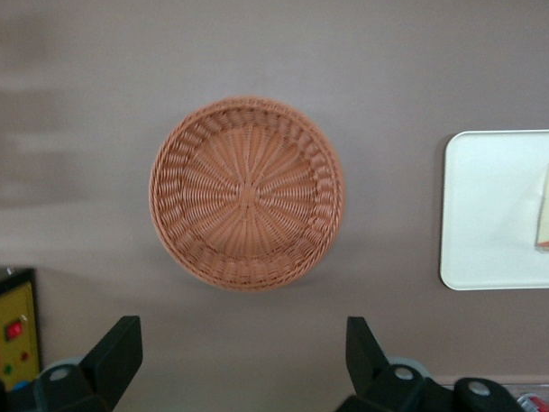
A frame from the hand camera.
[request] Out of the surface at (53, 22) and the surface at (471, 398), which is closer in?
[reply] the surface at (471, 398)
[request] the depth at the basket located at (246, 192)? Roughly is fine.
[reply] ~564 mm
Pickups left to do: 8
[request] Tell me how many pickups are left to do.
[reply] 8 pickups
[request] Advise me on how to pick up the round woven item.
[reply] Grip it gently by its raised rim so the woven strands aren't crushed or bent.
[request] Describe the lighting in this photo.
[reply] The lighting is soft and somewhat dim, with faint shadows on the grey surface.
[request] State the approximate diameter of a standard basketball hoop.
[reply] A standard basketball hoop is about 18 inches (46 cm) in diameter.
[request] How far does the surface at (110, 90) lie from the point of view of this shot? Roughly is fine.
[reply] ~558 mm
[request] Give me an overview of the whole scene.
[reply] A round, brown woven basket sits empty on a plain grey surface, with part of a white rectangular tray to its right. A yellow and black box with a red button or switch is partly visible at the lower left. Two dark gripper fingers reach in from the bottom edge.
